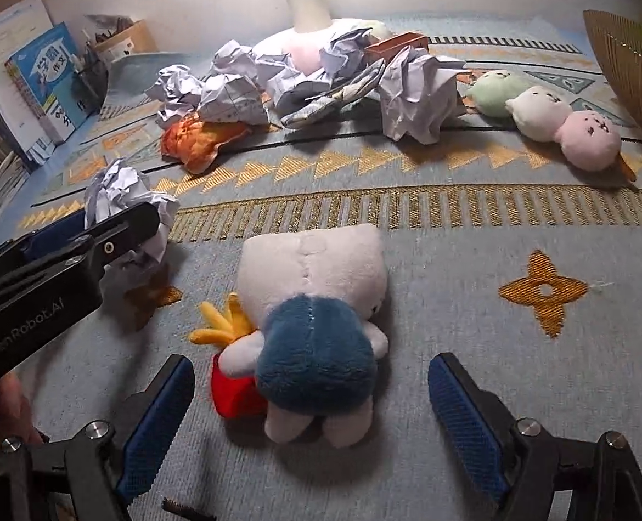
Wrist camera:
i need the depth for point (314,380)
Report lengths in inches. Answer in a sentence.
Point (314,380) sits 3.4 in from the camera.
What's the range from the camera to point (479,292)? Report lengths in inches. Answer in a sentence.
The distance from the camera to point (479,292) is 5.2 in.
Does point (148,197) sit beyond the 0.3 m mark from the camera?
No
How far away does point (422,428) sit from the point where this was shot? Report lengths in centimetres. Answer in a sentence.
The camera is separated from point (422,428) by 10.5 cm.
